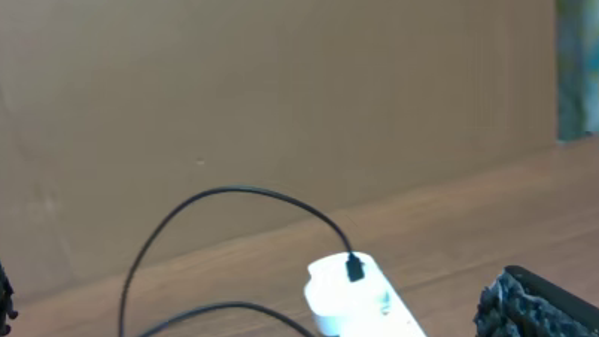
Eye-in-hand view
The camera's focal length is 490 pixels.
What advance is still needed to bring the fingertips level with the white socket strip?
A. 0.459 meters
B. 0.225 meters
C. 0.938 meters

B

Work out how much the end effector should move sideways and vertically to point at the white socket strip.
A. 0.083 meters to the right and 0.250 meters down
B. 0.083 meters to the right and 0.250 meters up
C. 0.083 meters to the left and 0.250 meters down
D. 0.083 meters to the left and 0.250 meters up

A

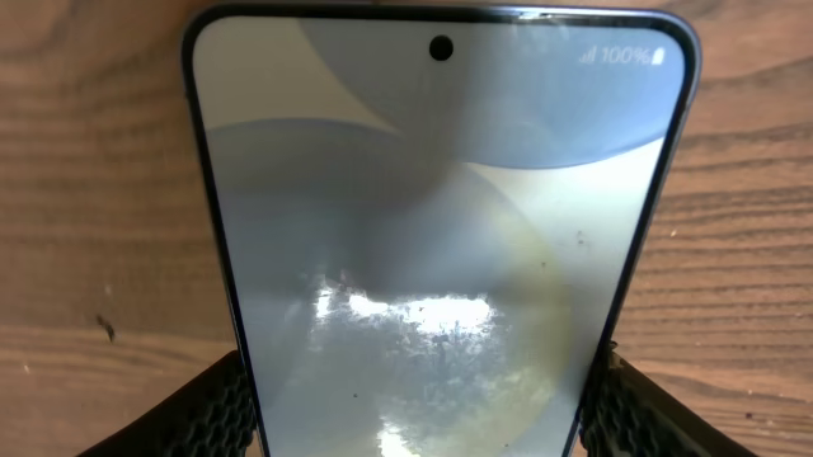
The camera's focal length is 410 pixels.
Work out how much the end effector should move sideways and vertically to point at the phone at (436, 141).
A. 0.005 meters to the right and 0.056 meters up
B. 0.005 meters to the right and 0.056 meters down

A

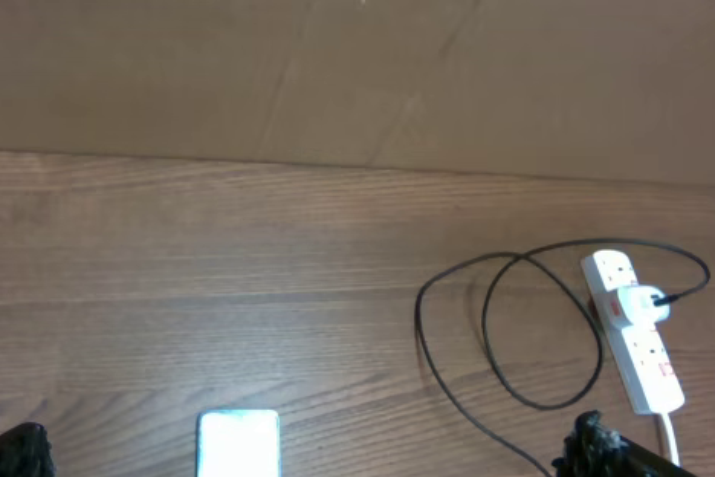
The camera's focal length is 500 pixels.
Work out how much the end effector should move sideways and vertically to point at the phone.
A. 0.050 meters to the left and 0.275 meters up
B. 0.050 meters to the right and 0.275 meters up
C. 0.050 meters to the right and 0.275 meters down
D. 0.050 meters to the left and 0.275 meters down

D

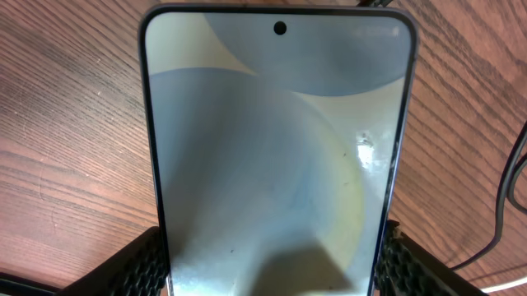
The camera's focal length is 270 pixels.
Work out how much the end effector should move sideways and vertically to point at the phone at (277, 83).
A. 0.004 meters to the right and 0.057 meters down
B. 0.004 meters to the right and 0.057 meters up

B

